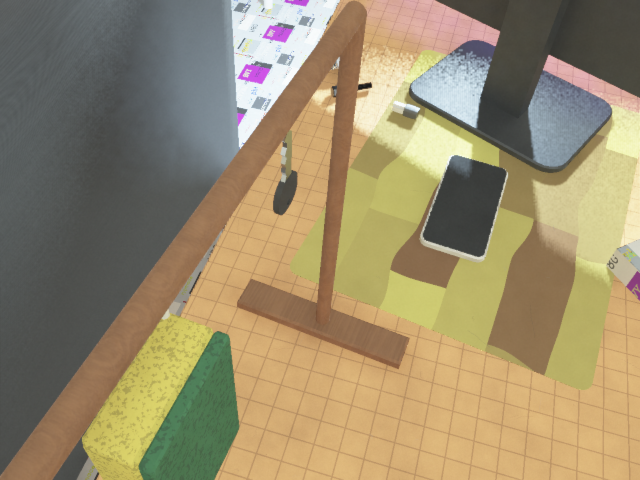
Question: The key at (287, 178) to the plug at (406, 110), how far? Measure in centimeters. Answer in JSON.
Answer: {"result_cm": 49.6}

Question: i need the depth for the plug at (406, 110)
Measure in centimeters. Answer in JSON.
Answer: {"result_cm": 79.3}

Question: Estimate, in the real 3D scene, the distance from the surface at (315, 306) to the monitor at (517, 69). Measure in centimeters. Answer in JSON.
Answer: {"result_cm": 38.3}

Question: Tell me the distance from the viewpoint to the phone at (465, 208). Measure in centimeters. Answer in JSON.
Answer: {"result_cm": 69.8}

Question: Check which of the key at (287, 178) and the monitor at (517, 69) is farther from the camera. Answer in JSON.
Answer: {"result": "monitor"}

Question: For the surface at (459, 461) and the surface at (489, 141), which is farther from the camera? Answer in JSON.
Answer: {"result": "surface at (489, 141)"}

